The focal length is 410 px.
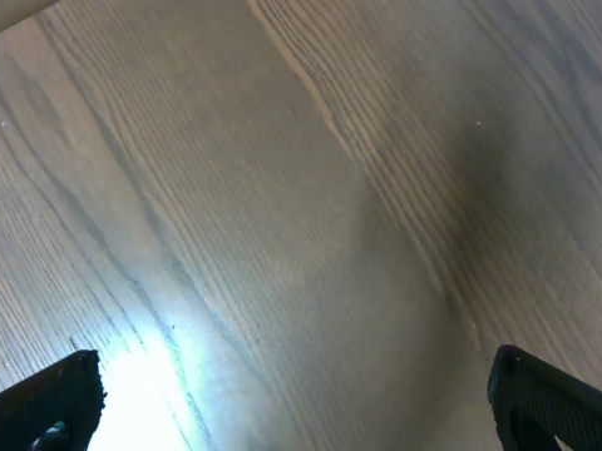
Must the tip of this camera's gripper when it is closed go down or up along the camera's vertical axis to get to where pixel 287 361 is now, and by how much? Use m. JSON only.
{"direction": "down", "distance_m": 0.090}

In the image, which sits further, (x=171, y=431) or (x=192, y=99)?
(x=192, y=99)

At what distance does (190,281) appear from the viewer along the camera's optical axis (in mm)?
372

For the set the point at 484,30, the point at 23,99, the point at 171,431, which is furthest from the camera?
the point at 484,30

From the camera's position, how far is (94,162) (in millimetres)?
378

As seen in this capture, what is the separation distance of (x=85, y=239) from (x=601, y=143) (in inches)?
20.57

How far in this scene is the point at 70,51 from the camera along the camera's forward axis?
1.281 ft

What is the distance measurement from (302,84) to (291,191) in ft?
0.359

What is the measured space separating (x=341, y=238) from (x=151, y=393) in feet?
0.732

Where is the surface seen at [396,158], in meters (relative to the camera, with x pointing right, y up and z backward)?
(0.094, 0.066, -0.406)

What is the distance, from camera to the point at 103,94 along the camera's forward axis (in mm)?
387

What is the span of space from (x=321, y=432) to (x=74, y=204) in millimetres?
309

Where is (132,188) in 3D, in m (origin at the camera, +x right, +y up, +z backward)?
(-0.159, 0.035, -0.378)

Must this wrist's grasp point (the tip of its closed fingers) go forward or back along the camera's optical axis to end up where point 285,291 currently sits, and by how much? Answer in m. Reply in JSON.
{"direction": "forward", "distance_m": 0.284}

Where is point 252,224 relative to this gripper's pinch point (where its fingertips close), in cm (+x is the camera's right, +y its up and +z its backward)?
(-4.2, 3.5, -28.9)

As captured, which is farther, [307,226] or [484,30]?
[484,30]

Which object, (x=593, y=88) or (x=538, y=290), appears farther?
(x=593, y=88)

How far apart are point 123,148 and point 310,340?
253mm

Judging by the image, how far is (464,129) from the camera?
0.417 m

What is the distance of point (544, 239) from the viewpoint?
409 mm

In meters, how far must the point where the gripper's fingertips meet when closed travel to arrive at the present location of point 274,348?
0.287

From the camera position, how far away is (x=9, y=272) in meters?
0.359

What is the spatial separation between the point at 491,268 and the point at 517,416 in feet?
1.126

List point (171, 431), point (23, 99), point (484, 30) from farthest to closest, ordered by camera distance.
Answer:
point (484, 30) → point (23, 99) → point (171, 431)

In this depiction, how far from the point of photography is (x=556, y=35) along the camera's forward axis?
1.444ft

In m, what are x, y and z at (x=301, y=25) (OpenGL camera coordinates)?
(0.000, 0.204, -0.415)

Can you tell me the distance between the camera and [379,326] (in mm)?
383
